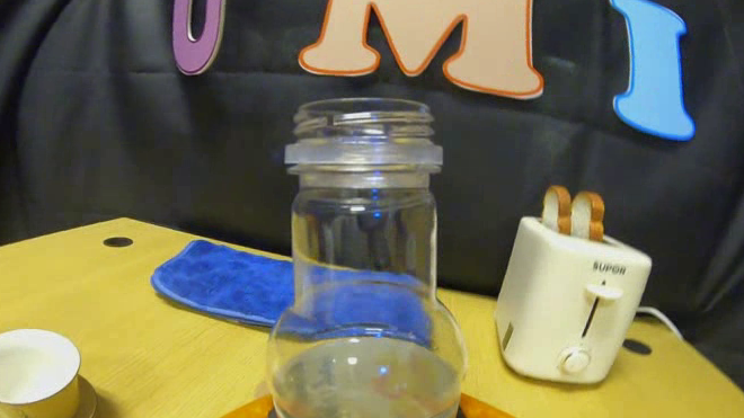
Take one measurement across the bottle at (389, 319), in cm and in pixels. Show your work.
True size ≈ 4.8 cm
Edges: (283, 314), (455, 323)
Size in the image = √((455 − 283)² + (323 − 314)²) = 172 px
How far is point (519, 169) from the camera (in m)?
0.459
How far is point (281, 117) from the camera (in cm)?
52.3
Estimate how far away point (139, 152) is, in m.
0.611
